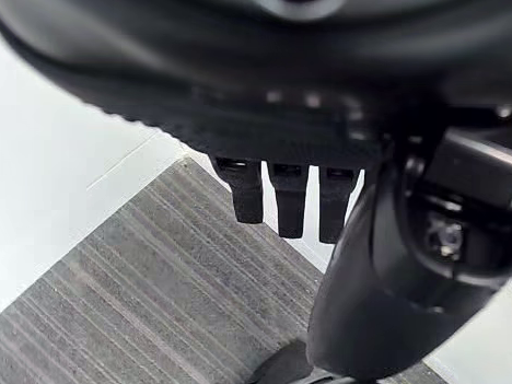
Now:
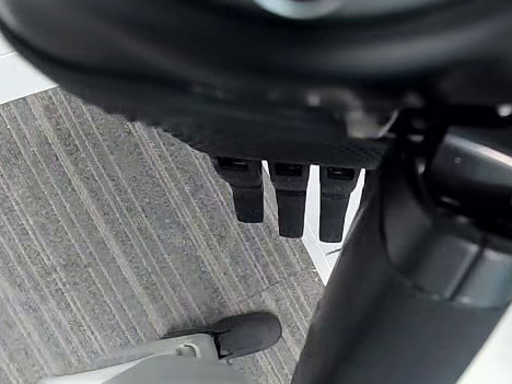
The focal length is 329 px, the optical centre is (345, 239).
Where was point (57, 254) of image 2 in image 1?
[133, 383]
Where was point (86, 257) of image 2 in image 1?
[158, 376]
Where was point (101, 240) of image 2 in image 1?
[164, 355]
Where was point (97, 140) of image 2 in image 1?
[131, 271]
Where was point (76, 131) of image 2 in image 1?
[111, 271]
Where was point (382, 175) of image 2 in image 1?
on the gripper
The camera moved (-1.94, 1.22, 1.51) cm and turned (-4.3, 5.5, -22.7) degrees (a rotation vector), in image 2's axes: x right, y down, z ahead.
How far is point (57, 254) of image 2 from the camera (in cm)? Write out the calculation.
In image 1: (133, 383)
Lens distortion: small
Without the rotation = (133, 383) rotated by (4.3, -5.5, 22.7) degrees = (53, 262)
Shift in y = 262 − 254 = 8 px, too small to triangulate
Depth ≈ 51.7 cm
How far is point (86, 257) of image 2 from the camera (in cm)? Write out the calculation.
In image 1: (158, 376)
Lens distortion: small
Without the rotation = (158, 376) rotated by (4.3, -5.5, 22.7) degrees = (82, 265)
Shift in y = 265 − 257 = 8 px, too small to triangulate
Depth ≈ 52.7 cm
